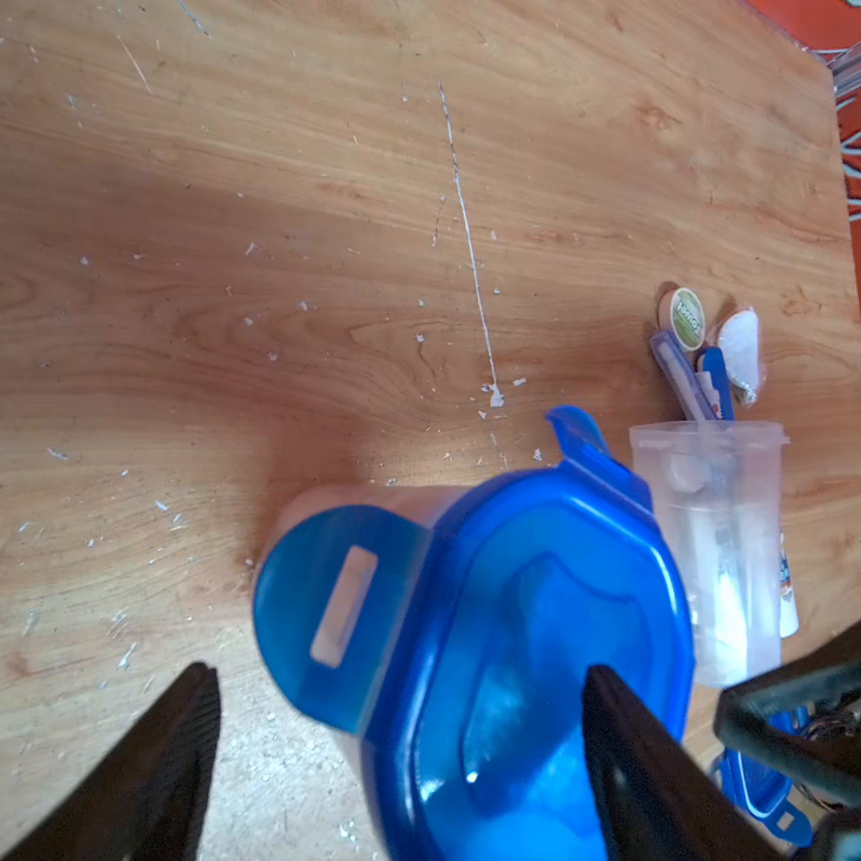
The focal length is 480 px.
In which direction and by how much should the end effector translate sideways to align with the lidless tub at pixel [715, 537]? No need to be exact. Spell it out.
right seven inches

the depth at the lidless tub at pixel [715, 537]? No need to be exact. Spell it out.
eleven inches

